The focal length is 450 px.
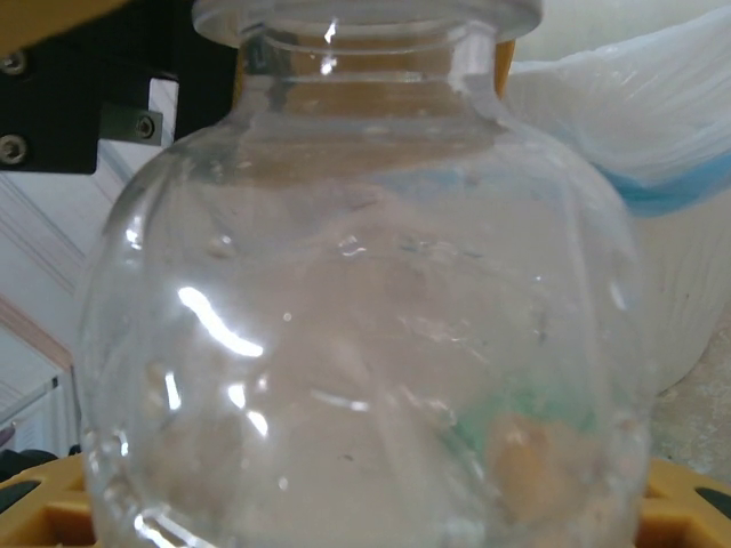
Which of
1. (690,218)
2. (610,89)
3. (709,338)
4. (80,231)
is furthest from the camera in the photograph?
(80,231)

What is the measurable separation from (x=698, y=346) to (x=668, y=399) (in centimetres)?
4.8

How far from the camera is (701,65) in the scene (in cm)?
16.4

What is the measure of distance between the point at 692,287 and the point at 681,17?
0.659ft

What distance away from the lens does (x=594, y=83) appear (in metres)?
0.166

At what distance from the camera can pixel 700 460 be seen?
318mm

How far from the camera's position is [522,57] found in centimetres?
39.6

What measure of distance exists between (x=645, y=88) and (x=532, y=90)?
0.129ft

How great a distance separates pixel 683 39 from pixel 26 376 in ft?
2.594

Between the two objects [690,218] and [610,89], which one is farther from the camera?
[690,218]

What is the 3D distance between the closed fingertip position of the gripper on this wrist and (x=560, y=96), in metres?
0.147

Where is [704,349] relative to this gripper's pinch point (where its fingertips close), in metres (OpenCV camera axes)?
(0.278, 0.030, 0.270)

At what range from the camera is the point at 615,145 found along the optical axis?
176 mm

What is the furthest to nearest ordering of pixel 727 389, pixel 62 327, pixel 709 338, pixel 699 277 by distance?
pixel 62 327
pixel 709 338
pixel 727 389
pixel 699 277

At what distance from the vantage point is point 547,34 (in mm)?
381

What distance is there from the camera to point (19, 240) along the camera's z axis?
55.7 centimetres

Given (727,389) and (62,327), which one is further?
(62,327)

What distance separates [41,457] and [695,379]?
1.835 feet

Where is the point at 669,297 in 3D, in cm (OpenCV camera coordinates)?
(18.4, 1.6, 26.8)

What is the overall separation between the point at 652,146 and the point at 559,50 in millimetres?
257

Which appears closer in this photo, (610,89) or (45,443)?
(610,89)

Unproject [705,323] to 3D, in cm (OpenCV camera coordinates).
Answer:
(24.0, 3.7, 31.3)

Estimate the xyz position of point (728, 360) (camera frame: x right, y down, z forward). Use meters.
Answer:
(0.295, 0.072, 0.360)

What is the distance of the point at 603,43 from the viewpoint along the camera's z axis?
36.7cm

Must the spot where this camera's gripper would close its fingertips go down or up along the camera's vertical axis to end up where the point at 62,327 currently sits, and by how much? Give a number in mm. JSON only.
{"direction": "down", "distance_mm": 45}

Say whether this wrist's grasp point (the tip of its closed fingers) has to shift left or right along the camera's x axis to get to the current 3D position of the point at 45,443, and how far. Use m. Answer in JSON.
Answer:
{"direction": "left", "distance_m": 0.397}

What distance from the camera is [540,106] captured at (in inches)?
6.91
